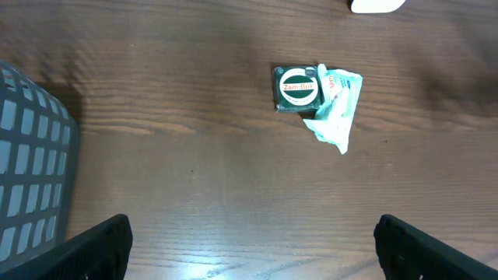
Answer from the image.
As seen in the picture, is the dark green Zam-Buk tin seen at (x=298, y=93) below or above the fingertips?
above
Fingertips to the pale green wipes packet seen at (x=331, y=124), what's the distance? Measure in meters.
0.280
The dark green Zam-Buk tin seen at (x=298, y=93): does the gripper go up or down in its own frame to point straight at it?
down
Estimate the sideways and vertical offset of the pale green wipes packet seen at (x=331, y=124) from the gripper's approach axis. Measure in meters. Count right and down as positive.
(0.110, 0.061)
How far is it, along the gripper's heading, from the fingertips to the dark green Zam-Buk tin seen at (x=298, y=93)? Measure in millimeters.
283
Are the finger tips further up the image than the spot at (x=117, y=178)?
no
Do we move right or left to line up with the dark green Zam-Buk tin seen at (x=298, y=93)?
right
